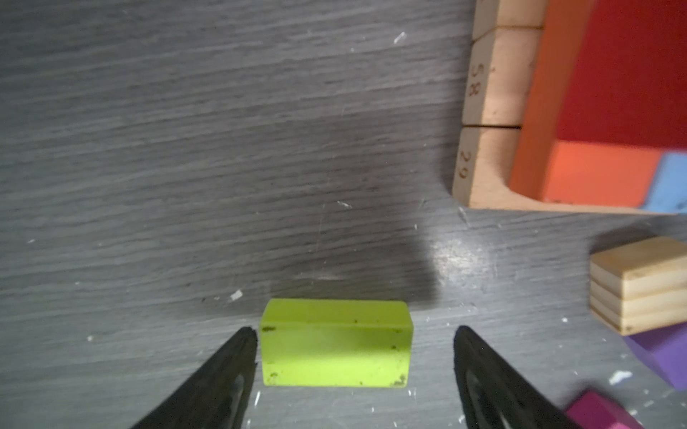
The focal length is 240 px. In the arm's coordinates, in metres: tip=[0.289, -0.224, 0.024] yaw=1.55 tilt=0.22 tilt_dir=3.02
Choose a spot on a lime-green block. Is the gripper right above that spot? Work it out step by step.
Lime-green block: pixel (336, 343)
Spot straight below the gripper: (348, 342)
Gap right in the image ≈ -0.005 m
Gap up in the image ≈ -0.001 m
Image right, in the arm's axes = (cos(yaw), sin(yaw)) = (cos(1.55), sin(1.55)) = (0.021, 1.000)
Image up, in the arm's axes = (-sin(yaw), cos(yaw)) = (-1.000, 0.021)
Move = gap right * image right + gap up * image up = -0.005 * (0.021, 1.000) + (-0.001) * (-1.000, 0.021) = (0.001, -0.005) m
Goal = tip + move = (0.289, -0.224) + (0.001, -0.005) = (0.290, -0.229) m
Distance to move = sqrt(0.001^2 + (-0.005)^2) = 0.005 m
Lined up (within 0.02 m)? 0.005 < 0.02, so yes
